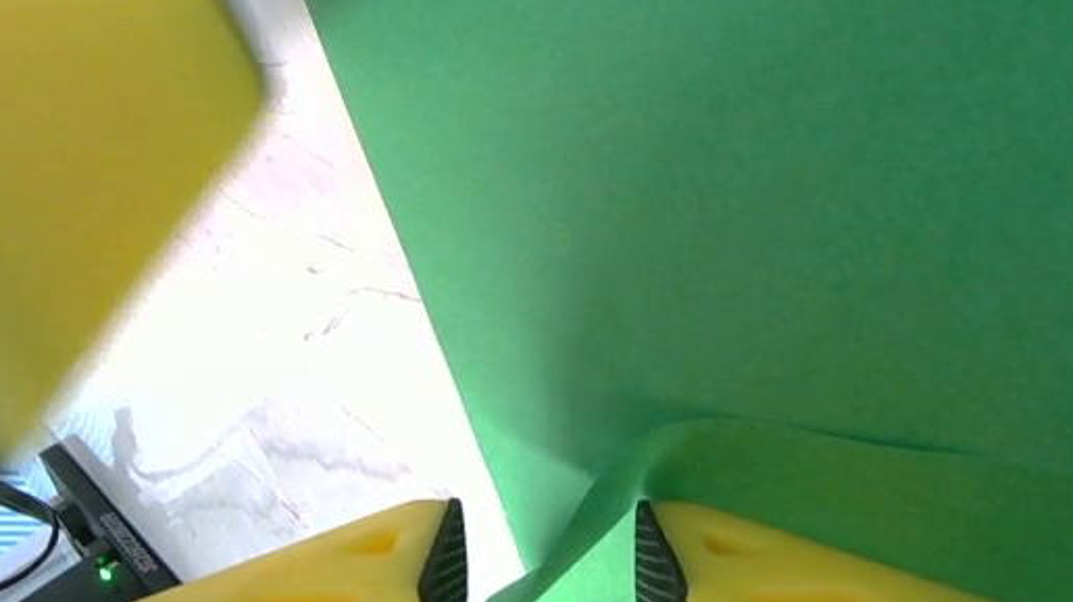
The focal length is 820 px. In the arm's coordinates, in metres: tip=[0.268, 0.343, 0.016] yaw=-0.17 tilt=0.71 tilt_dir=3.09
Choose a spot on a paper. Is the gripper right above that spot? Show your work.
Paper: at (780, 84)
Where the gripper would land: (582, 512)
Gap right in the picture ≈ 0.017 m
Gap up in the picture ≈ 0.056 m
Picture right, in the arm's axes = (cos(yaw), sin(yaw)) = (cos(-0.17), sin(-0.17)) = (0.986, -0.169)
Picture up, in the arm's axes = (-sin(yaw), cos(yaw)) = (0.169, 0.986)
Move = gap right × picture right + gap up × picture up = 0.017 × (0.986, -0.169) + 0.056 × (0.169, 0.986) = (0.026, 0.052) m
Goal = tip + move = (0.268, 0.343) + (0.026, 0.052) = (0.294, 0.395) m
Length of the move = √(0.026² + 0.052²) = 0.058 m
Lined up (within 0.02 m)? 0.058 ≥ 0.02, so no
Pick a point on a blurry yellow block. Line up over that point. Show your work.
Blurry yellow block: at (30, 167)
Where the gripper would land: (582, 512)
Gap right in the picture ≈ -0.022 m
Gap up in the picture ≈ 0.052 m
Picture right, in the arm's axes = (cos(yaw), sin(yaw)) = (cos(-0.17), sin(-0.17)) = (0.986, -0.169)
Picture up, in the arm's axes = (-sin(yaw), cos(yaw)) = (0.169, 0.986)
Move = gap right × picture right + gap up × picture up = -0.022 × (0.986, -0.169) + 0.052 × (0.169, 0.986) = (-0.013, 0.055) m
Goal = tip + move = (0.268, 0.343) + (-0.013, 0.055) = (0.255, 0.398) m
Length of the move = √((-0.013)² + 0.055²) = 0.057 m
Lined up already (within 0.02 m)? 0.057 ≥ 0.02, so no
